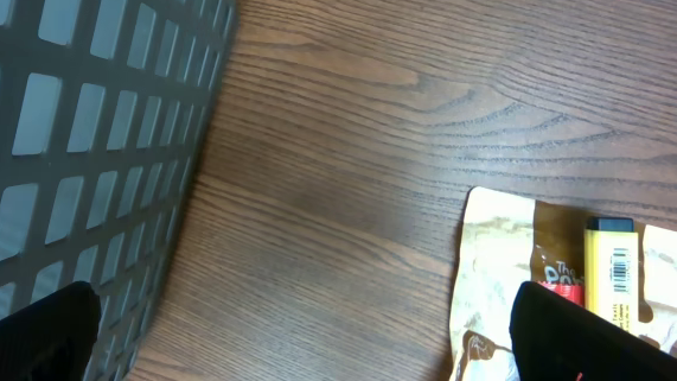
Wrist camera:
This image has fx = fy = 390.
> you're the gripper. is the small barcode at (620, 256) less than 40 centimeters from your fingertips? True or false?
True
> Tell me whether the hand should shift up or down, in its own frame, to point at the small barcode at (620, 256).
Down
